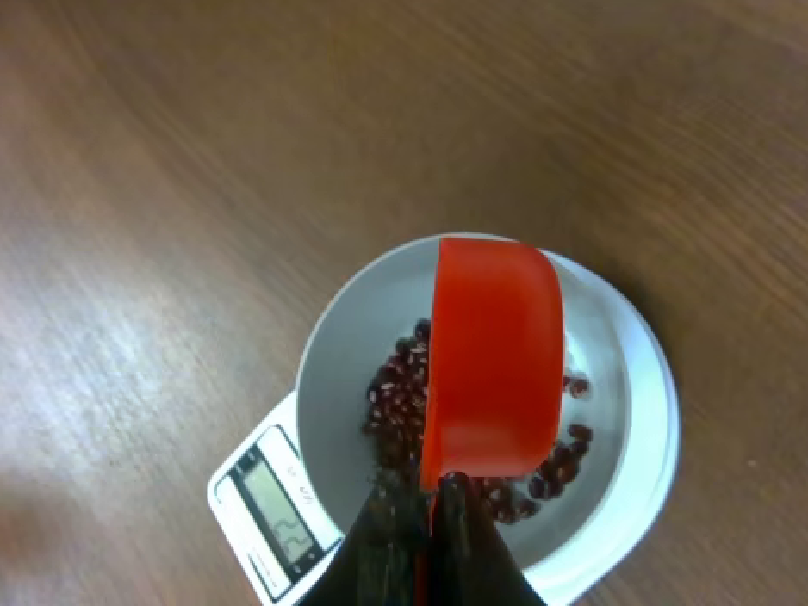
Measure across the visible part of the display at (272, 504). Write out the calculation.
True size ~ 4.9 cm
Edge pixels: (251, 470), (303, 554)
Size in pixels = sqrt((303 - 251)**2 + (554 - 470)**2) = 99 px
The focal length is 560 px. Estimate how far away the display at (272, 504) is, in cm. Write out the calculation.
Depth = focal length * true size / size in pixels = 560 * 4.9 / 99 = 27.7 cm
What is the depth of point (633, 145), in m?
0.284
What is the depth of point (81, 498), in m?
0.339
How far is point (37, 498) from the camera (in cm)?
35.1
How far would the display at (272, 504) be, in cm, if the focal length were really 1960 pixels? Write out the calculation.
Depth = focal length * true size / size in pixels = 1960 * 4.9 / 99 = 97.0 cm
